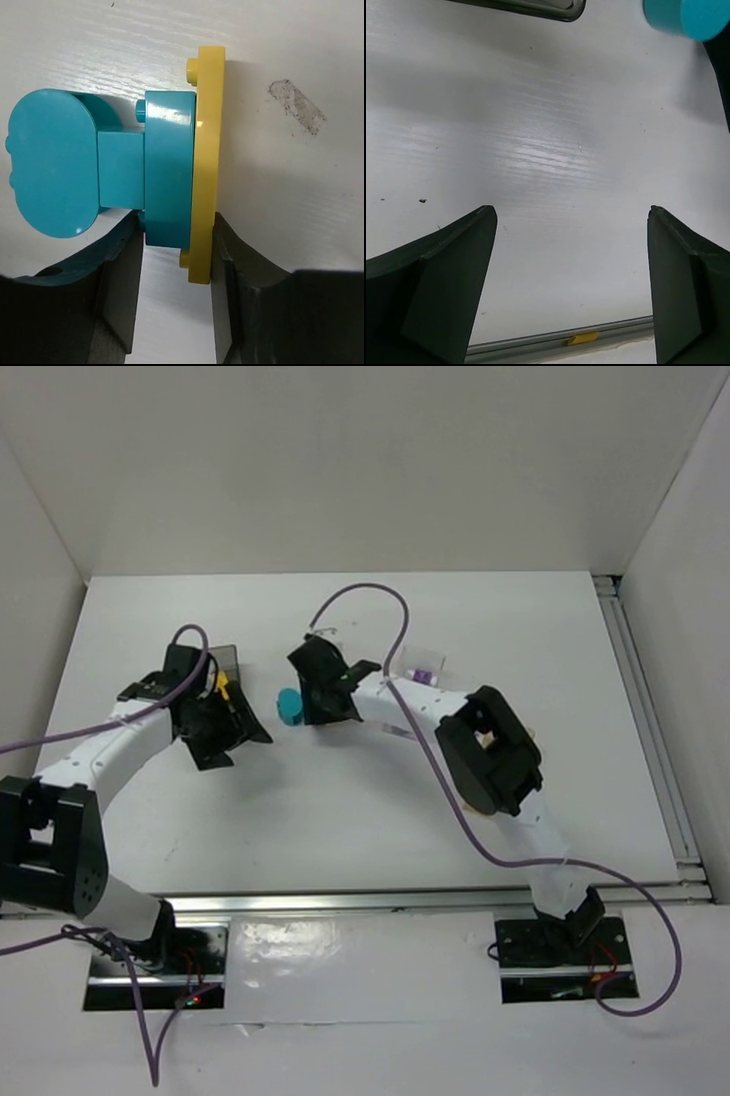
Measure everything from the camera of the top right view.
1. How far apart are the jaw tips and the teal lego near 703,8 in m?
about 0.129 m
